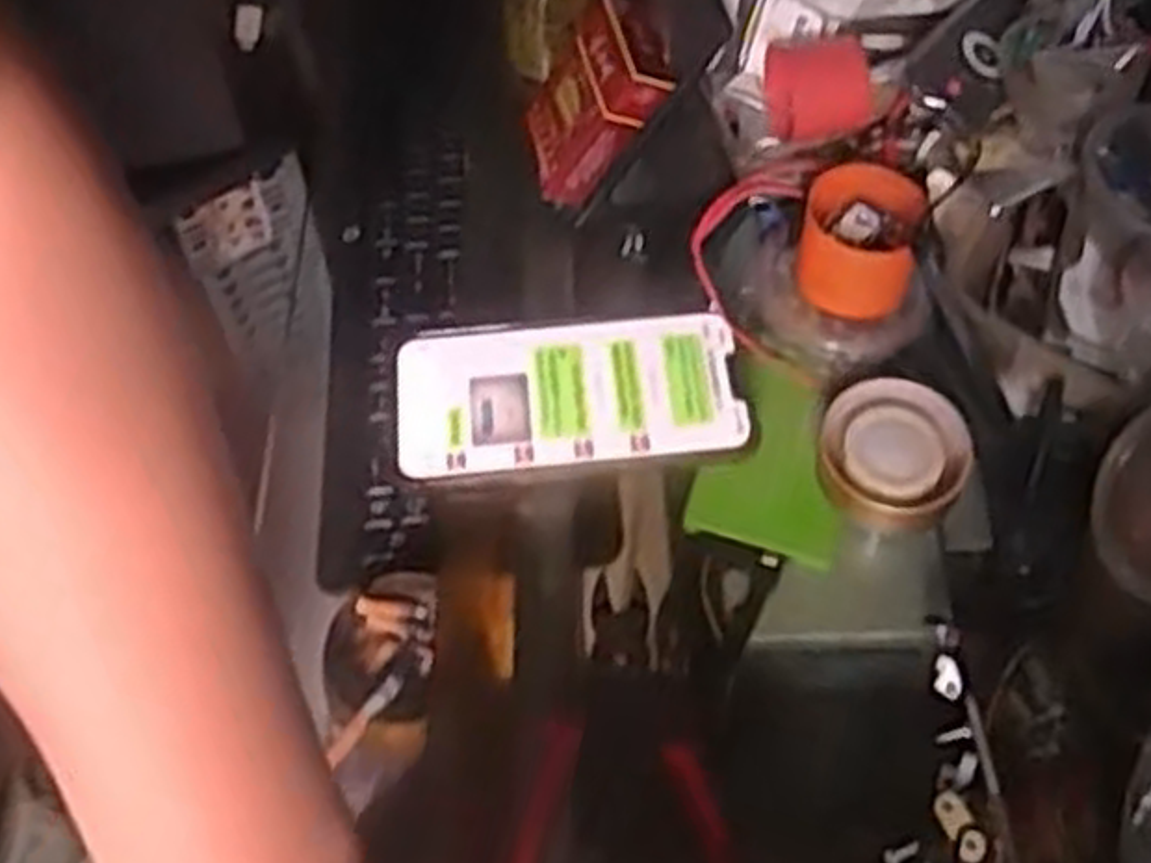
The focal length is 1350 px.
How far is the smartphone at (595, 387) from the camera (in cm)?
59.9
